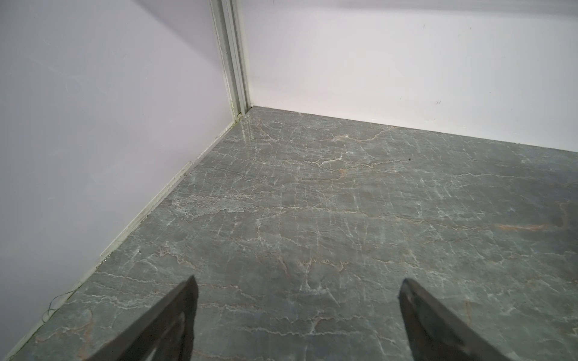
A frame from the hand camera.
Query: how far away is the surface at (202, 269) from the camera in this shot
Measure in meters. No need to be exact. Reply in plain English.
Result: Depth: 0.20 m.
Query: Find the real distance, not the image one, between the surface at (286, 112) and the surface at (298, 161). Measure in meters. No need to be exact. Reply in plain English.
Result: I'd say 0.16 m.
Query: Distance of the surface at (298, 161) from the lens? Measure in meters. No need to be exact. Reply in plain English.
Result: Close to 0.32 m.
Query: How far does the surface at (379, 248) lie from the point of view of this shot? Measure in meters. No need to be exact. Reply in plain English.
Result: 0.22 m.
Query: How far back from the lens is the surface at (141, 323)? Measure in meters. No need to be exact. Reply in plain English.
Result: About 0.07 m from the camera.
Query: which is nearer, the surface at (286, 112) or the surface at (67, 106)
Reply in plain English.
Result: The nearer one is the surface at (67, 106).
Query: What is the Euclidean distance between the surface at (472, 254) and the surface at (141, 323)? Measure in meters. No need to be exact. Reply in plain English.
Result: Straight line: 0.28 m.
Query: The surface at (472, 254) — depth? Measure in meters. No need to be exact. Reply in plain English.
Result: 0.21 m.
